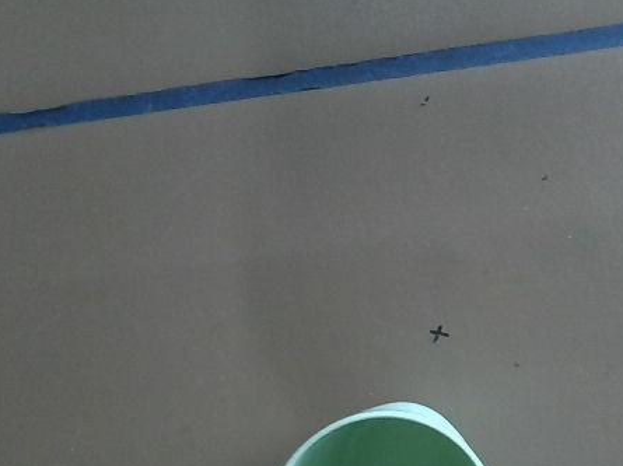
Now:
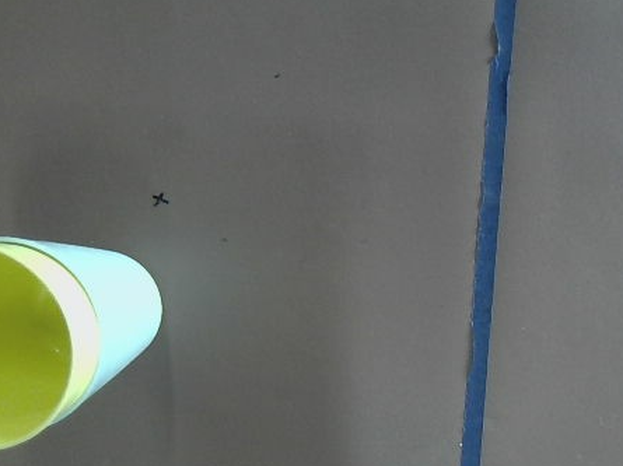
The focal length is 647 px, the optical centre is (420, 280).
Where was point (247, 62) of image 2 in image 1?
[510, 170]
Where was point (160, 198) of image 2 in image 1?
[438, 331]
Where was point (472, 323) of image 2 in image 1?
out of view
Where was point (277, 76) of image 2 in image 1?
[546, 178]
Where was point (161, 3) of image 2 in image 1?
[410, 128]
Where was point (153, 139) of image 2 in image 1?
[422, 270]
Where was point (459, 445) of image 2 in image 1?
out of view
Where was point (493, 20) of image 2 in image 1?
out of view
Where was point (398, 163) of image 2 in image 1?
out of view
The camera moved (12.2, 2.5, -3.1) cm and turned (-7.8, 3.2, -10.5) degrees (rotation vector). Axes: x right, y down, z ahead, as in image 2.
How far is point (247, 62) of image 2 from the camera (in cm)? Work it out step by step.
In image 1: (510, 170)
Lens distortion: small
Corrected for the turn = (510, 170) rotated by (7.8, -3.2, 10.5) degrees = (503, 94)
Shift in x = 503 - 247 = 256 px
Pixels from centre = 503 - 420 = 83 px
Depth = (focal length * move right - pixels from centre * move ahead) / shift = (647 * 12.2 - 83 * (-3.1)) / 256 = (7893.4 - (-257.3)) / 256 = 8150.7 / 256 = 31.8 cm
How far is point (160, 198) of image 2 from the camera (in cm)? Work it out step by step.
In image 1: (438, 331)
Lens distortion: small
Corrected for the turn = (438, 331) rotated by (7.8, -3.2, 10.5) degrees = (400, 242)
Shift in x = 400 - 160 = 240 px
Pixels from centre = 400 - 420 = -20 px
Depth = (focal length * move right - pixels from centre * move ahead) / shift = (647 * 12.2 - (-20) * (-3.1)) / 240 = (7893.4 - 62) / 240 = 7831.4 / 240 = 32.6 cm
